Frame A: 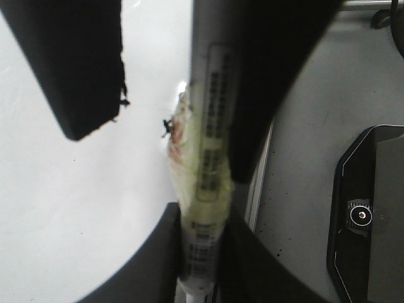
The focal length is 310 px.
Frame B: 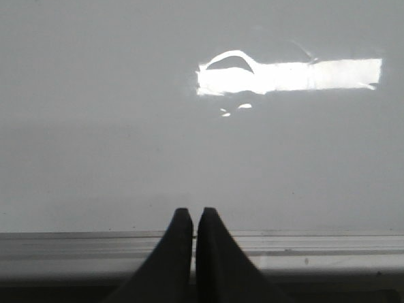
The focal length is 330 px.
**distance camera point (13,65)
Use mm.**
The camera is 169 mm from point (13,65).

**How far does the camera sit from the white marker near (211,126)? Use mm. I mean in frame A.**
72 mm, roughly.

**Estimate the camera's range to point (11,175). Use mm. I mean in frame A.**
Maybe 224 mm.

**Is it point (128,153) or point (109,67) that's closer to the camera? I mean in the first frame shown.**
Point (109,67) is nearer.

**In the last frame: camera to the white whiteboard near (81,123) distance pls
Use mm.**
About 170 mm from the camera.

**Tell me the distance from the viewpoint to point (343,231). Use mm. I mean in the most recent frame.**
Looks like 164 mm.

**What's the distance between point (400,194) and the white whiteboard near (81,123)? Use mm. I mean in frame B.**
Roughly 165 mm.

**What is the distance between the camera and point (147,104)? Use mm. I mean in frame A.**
236 mm.

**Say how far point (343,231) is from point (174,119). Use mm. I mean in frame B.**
99 mm

